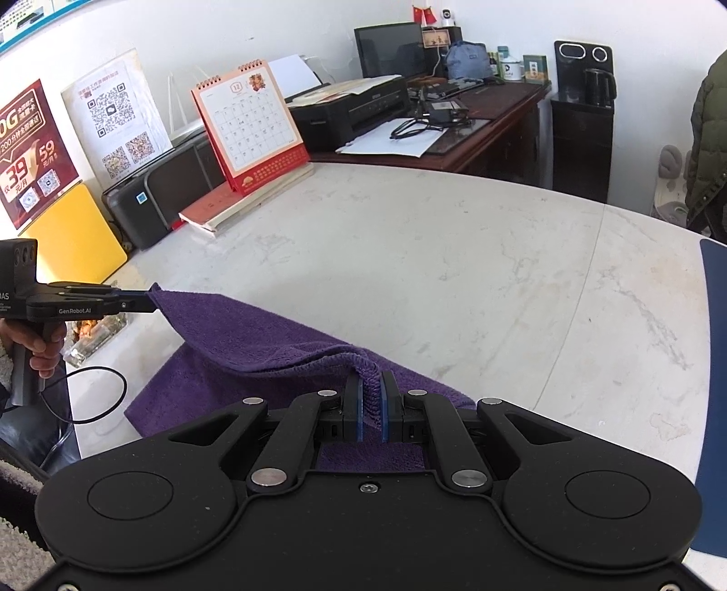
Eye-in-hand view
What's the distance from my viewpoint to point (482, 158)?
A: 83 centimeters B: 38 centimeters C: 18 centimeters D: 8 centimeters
A
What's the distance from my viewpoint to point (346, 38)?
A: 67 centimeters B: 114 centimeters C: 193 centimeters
B
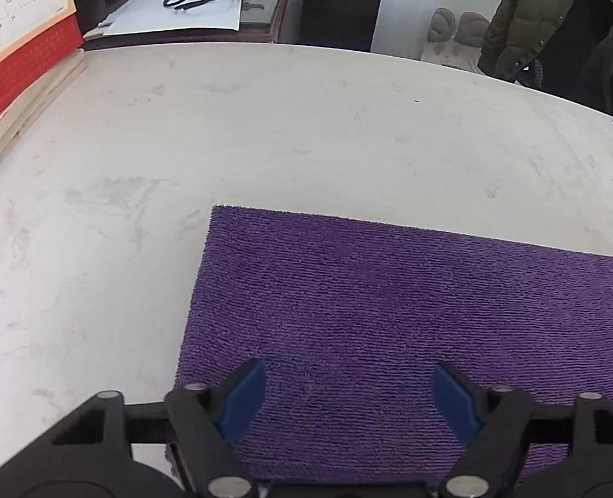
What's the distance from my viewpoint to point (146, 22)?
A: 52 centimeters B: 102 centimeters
A
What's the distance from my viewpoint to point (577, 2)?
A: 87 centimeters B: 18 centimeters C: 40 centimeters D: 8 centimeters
A
